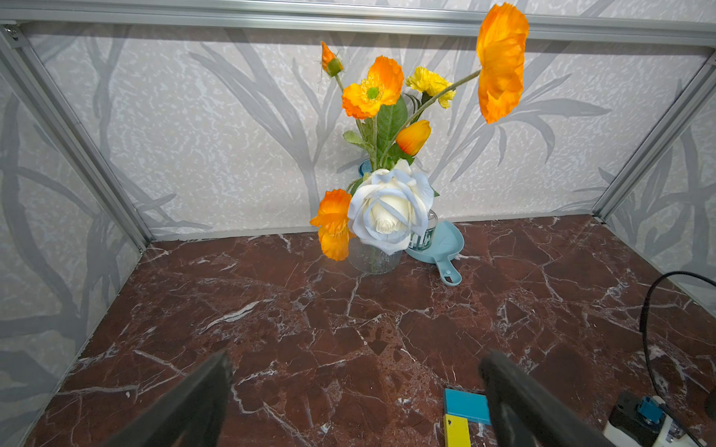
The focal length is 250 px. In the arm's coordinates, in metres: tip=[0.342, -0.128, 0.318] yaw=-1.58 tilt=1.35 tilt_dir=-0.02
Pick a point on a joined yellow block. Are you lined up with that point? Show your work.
Joined yellow block: at (456, 431)
Going straight down, the gripper lands: below the picture
Offset right in the picture ≈ 0.143 m
Offset up in the picture ≈ 0.045 m
Picture right, in the arm's axes = (cos(yaw), sin(yaw)) = (cos(-1.58), sin(-1.58)) = (-0.009, -1.000)
Picture up, in the arm's axes = (-sin(yaw), cos(yaw)) = (1.000, -0.009)
Move = offset right · picture right + offset up · picture up = 0.143 · (-0.009, -1.000) + 0.045 · (1.000, -0.009) = (0.044, -0.143) m
New position = tip + move = (0.342, -0.128) + (0.044, -0.143) = (0.386, -0.271) m
Length of the move = √(0.044² + (-0.143)²) = 0.150 m
Lined up (within 0.02 m)? 0.150 ≥ 0.02, so no
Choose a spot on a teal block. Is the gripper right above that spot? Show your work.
Teal block: at (464, 404)
Going straight down, the gripper lands: below the picture
Offset right in the picture ≈ 0.162 m
Offset up in the picture ≈ 0.073 m
Picture right, in the arm's axes = (cos(yaw), sin(yaw)) = (cos(-1.58), sin(-1.58)) = (-0.009, -1.000)
Picture up, in the arm's axes = (-sin(yaw), cos(yaw)) = (1.000, -0.009)
Move = offset right · picture right + offset up · picture up = 0.162 · (-0.009, -1.000) + 0.073 · (1.000, -0.009) = (0.072, -0.163) m
New position = tip + move = (0.342, -0.128) + (0.072, -0.163) = (0.414, -0.291) m
Length of the move = √(0.072² + (-0.163)²) = 0.178 m
Lined up (within 0.02 m)? 0.178 ≥ 0.02, so no
